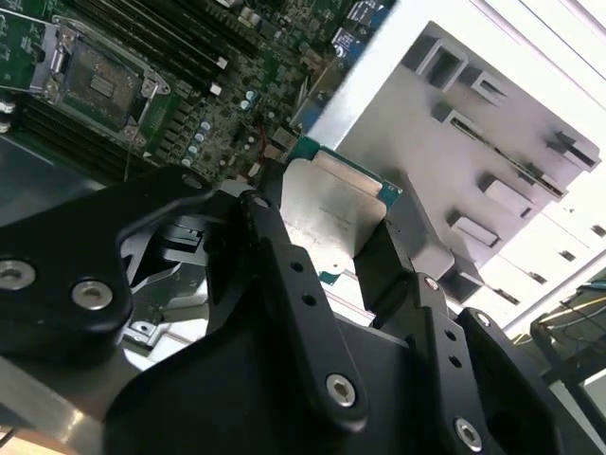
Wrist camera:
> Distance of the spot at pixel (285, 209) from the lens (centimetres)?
Maybe 14.0 centimetres.
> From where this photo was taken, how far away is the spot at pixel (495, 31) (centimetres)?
The spot at pixel (495, 31) sits about 31.0 centimetres away.
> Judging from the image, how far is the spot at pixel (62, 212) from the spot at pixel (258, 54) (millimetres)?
That's roughly 272 millimetres.
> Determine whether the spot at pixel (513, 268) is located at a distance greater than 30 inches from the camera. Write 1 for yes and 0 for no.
0
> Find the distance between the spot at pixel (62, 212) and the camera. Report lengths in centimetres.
Depth: 7.4 centimetres.
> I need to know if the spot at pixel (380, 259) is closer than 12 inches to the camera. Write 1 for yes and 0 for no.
1
